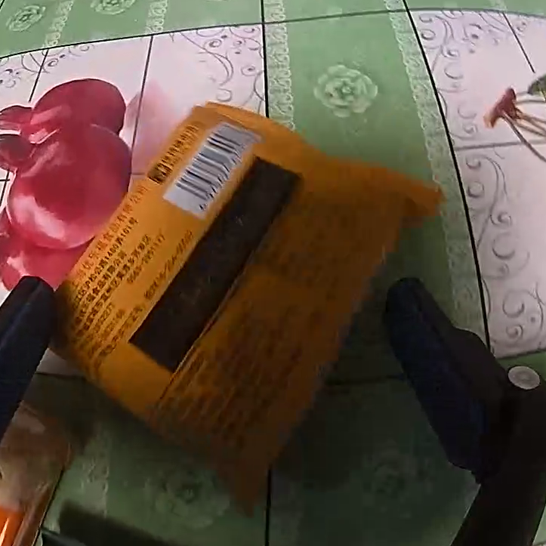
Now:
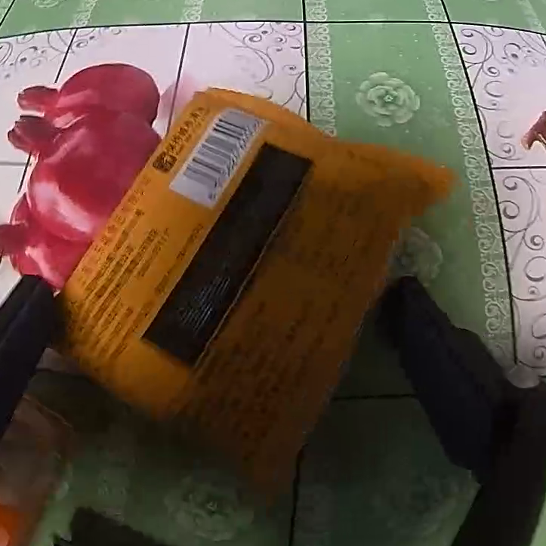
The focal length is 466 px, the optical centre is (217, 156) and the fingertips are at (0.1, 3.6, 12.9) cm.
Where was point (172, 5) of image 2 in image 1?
[136, 18]
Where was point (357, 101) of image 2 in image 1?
[315, 95]
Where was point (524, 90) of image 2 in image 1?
[485, 69]
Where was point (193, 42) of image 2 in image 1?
[157, 52]
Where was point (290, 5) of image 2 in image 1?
[249, 8]
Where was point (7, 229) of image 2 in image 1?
out of view
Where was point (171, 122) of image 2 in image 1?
[150, 132]
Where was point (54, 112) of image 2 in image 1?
[29, 129]
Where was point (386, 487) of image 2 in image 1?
[362, 471]
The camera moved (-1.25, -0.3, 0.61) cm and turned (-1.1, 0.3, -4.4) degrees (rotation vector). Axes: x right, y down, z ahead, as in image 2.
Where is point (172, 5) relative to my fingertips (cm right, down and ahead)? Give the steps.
Same point in image 1: (136, 18)
Lens distortion: small
With the camera's turn undone = (136, 18) rotated by (1.1, -0.3, 4.4) degrees = (144, 2)
Parallax in x = 144 - 172 = -28 px
Pixels from centre = 144 - 217 = -73 px
Depth = (focal length × move right - pixels from centre × move ahead) / parallax = (466 × (-1.25) - (-73) × 0.61) / (-28) = (-582.5 - (-44.53)) / (-28) = -537.97 / (-28) = 19.2 cm
Right of the camera ≈ -1.9 cm
Down from the camera ≈ -6.5 cm
Offset = (right, down, depth) - fingertips = (-1.9, -6.5, 19.2) - (0.1, 3.6, 12.9) = (-2.0, -10.1, 6.3) cm
Between the fingers? no
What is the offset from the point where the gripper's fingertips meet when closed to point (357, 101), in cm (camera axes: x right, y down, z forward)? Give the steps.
Same point in image 1: (315, 95)
Lens distortion: small
With the camera's turn undone = (315, 95) rotated by (1.1, -0.3, 4.4) degrees = (317, 94)
Parallax in x = 317 - 357 = -40 px
Pixels from centre = 317 - 217 = 100 px
Depth = (focal length × move right - pixels from centre × move ahead) / parallax = (466 × (-1.25) - 100 × 0.61) / (-40) = (-582.5 - 61) / (-40) = -643.5 / (-40) = 16.1 cm
Right of the camera ≈ 5.0 cm
Down from the camera ≈ -2.0 cm
Offset = (right, down, depth) - fingertips = (5.0, -2.0, 16.1) - (0.1, 3.6, 12.9) = (4.9, -5.6, 3.2) cm
Between the fingers? no
